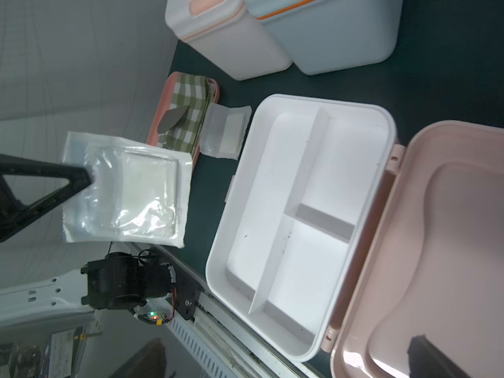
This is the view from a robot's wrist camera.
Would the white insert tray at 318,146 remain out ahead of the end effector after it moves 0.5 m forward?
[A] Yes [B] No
[B] No
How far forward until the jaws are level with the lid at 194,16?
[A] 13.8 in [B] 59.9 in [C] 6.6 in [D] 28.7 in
[A] 13.8 in
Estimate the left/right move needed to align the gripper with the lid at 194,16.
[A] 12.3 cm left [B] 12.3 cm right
[A] 12.3 cm left
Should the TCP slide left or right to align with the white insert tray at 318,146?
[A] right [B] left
[A] right
